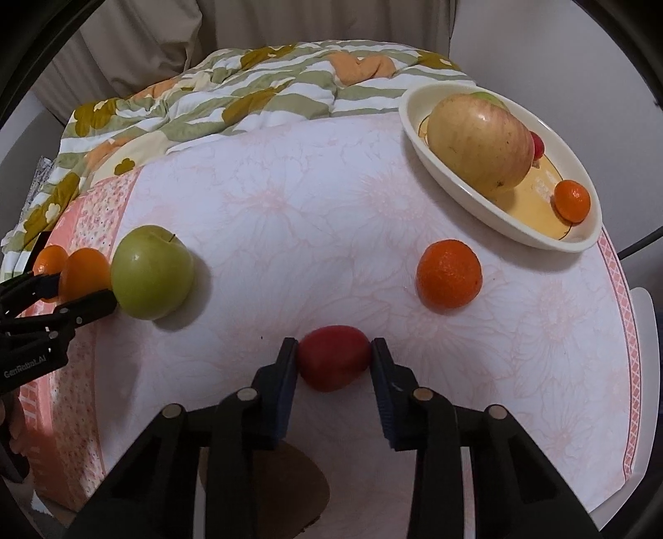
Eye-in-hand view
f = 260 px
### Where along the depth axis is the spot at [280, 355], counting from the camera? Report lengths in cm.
10.3 cm

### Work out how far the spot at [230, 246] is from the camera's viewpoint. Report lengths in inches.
6.0 in

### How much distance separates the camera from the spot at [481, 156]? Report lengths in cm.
10.8 cm

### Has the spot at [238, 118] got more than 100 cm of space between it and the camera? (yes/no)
No

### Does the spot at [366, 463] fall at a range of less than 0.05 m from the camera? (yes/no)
No

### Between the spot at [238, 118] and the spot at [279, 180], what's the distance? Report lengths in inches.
19.3 in

